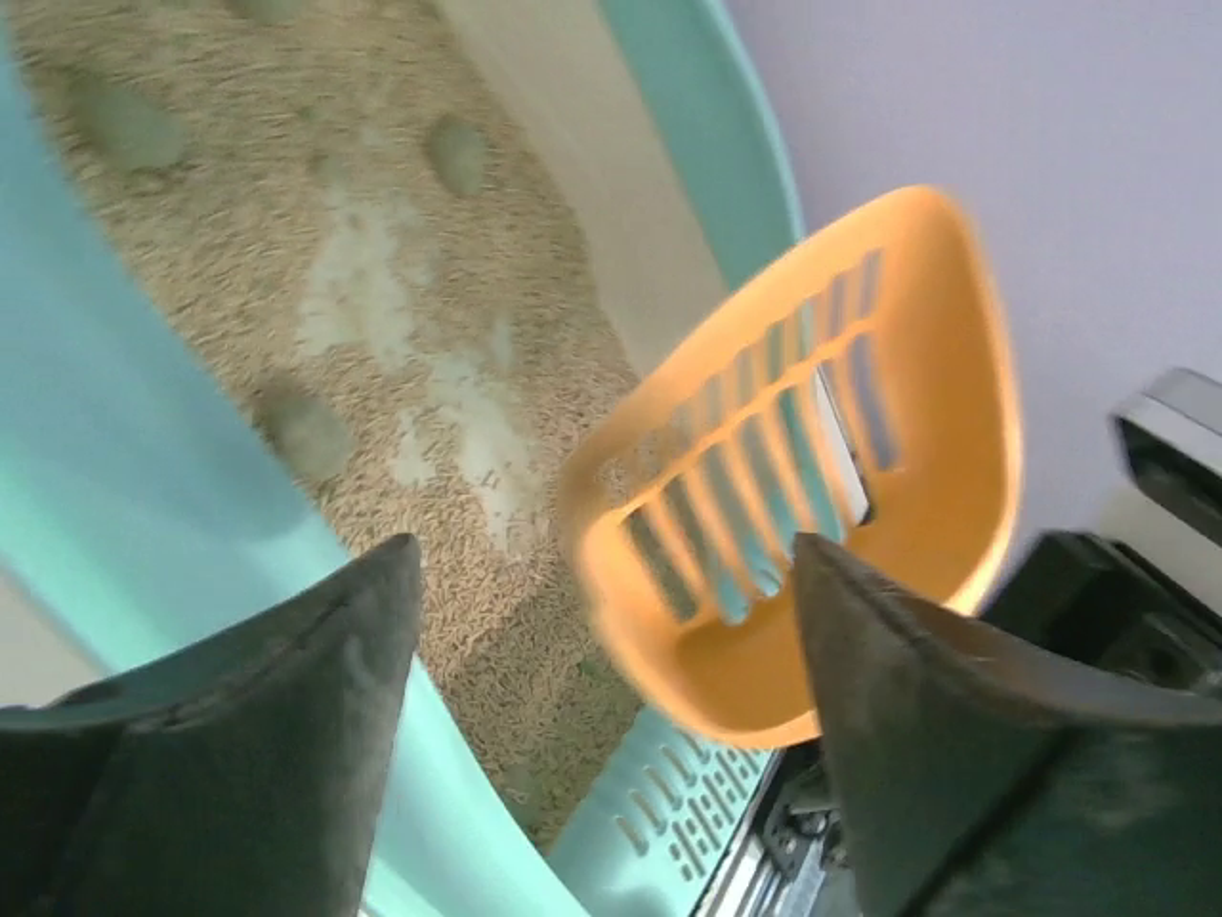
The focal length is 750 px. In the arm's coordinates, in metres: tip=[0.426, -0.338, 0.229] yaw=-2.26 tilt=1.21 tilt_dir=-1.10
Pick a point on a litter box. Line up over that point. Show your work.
Litter box: pixel (155, 526)
Where the gripper would land: (225, 566)
Offset right in the picture ≈ -0.060 m
Offset up in the picture ≈ 0.006 m
Picture right, in the arm's axes = (cos(yaw), sin(yaw)) = (cos(-2.26), sin(-2.26)) = (-0.636, -0.772)
Picture up, in the arm's axes = (-sin(yaw), cos(yaw)) = (0.772, -0.636)
Move = offset right × picture right + offset up × picture up = -0.060 × (-0.636, -0.772) + 0.006 × (0.772, -0.636) = (0.043, 0.043) m
Goal = tip + move = (0.426, -0.338) + (0.043, 0.043) = (0.469, -0.295) m
Distance to move = √(0.043² + 0.043²) = 0.061 m
Lined up to begin with (within 0.02 m)? 0.061 ≥ 0.02, so no
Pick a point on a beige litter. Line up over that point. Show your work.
Beige litter: pixel (308, 249)
Where the gripper would land: (225, 566)
Offset right in the picture ≈ 0.022 m
Offset up in the picture ≈ 0.136 m
Picture right, in the arm's axes = (cos(yaw), sin(yaw)) = (cos(-2.26), sin(-2.26)) = (-0.636, -0.772)
Picture up, in the arm's axes = (-sin(yaw), cos(yaw)) = (0.772, -0.636)
Move = offset right × picture right + offset up × picture up = 0.022 × (-0.636, -0.772) + 0.136 × (0.772, -0.636) = (0.091, -0.103) m
Goal = tip + move = (0.426, -0.338) + (0.091, -0.103) = (0.517, -0.441) m
Distance to move = √(0.091² + (-0.103)²) = 0.137 m
Lined up to begin with (within 0.02 m)? 0.137 ≥ 0.02, so no
